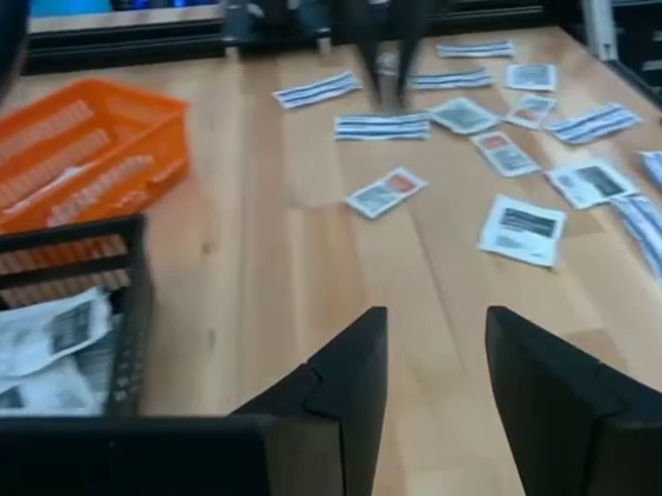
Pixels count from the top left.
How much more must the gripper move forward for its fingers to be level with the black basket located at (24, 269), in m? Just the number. 0.139
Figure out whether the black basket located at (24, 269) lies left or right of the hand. left
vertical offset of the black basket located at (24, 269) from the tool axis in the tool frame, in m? down 0.041
